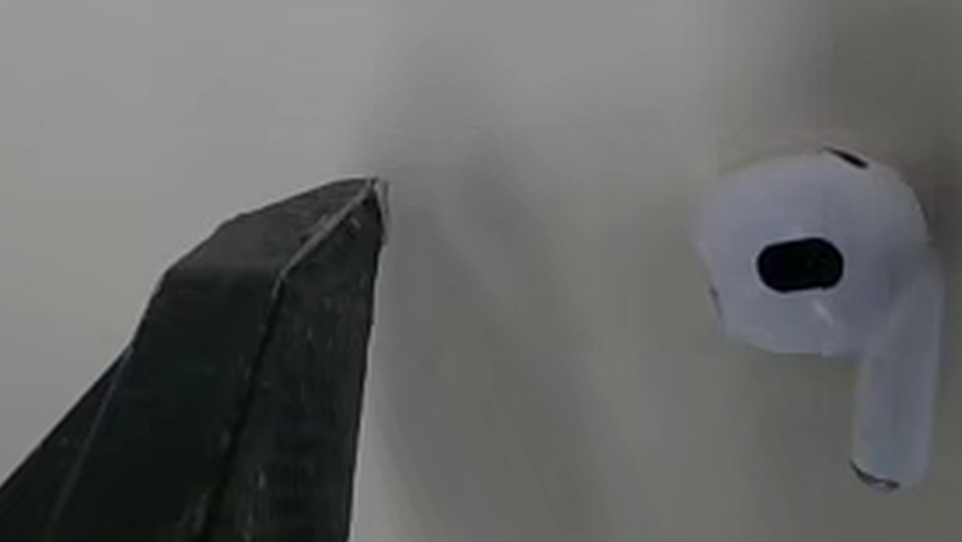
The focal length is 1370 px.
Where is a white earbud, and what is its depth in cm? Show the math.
Position in the image: (820, 257)
Edges: (761, 348), (944, 288)
Apparent span = sqrt((944 - 761)^2 + (348 - 288)^2) = 193 px
True span ≈ 1.4 cm
Depth = focal length * true span / apparent span = 1370 * 1.4 / 193 = 9.9 cm
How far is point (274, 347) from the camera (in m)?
0.075
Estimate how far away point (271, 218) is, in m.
0.099
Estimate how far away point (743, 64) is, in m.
0.100
